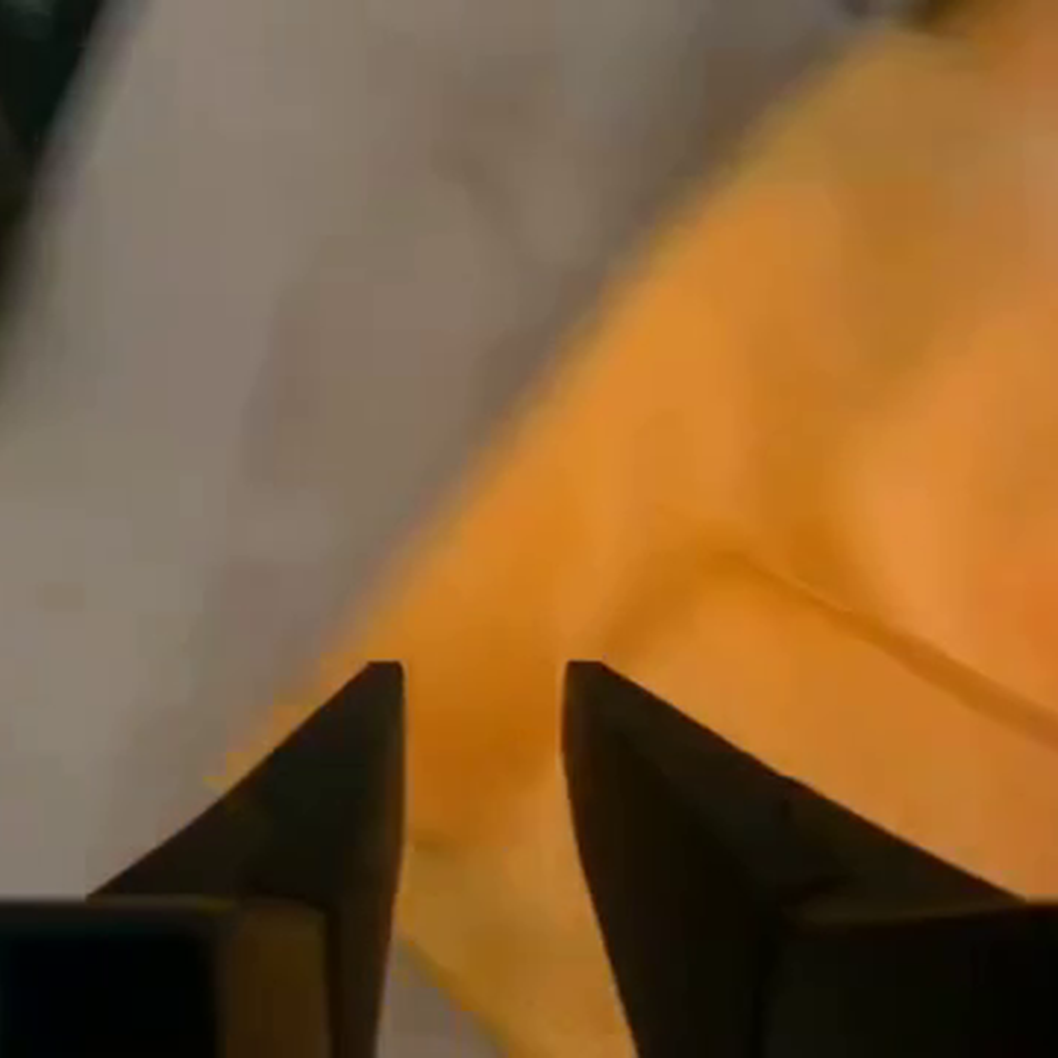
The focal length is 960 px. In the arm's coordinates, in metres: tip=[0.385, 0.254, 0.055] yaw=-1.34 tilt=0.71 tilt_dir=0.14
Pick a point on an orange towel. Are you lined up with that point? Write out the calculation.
Orange towel: at (915, 483)
Spot straight below the gripper: (437, 761)
Error right in the image ~ 0.096 m
Error up in the image ~ 0.054 m
Image right, in the arm's axes = (cos(yaw), sin(yaw)) = (cos(-1.34), sin(-1.34)) = (0.229, -0.973)
Image up, in the arm's axes = (-sin(yaw), cos(yaw)) = (0.973, 0.229)
Move = error right * image right + error up * image up = 0.096 * (0.229, -0.973) + 0.054 * (0.973, 0.229) = (0.075, -0.081) m
Target = tip + move = (0.385, 0.254) + (0.075, -0.081) = (0.460, 0.173) m
Distance to move = sqrt(0.075**2 + (-0.081)**2) = 0.110 m
Lined up (within 0.02 m)? 0.110 >= 0.02, so no
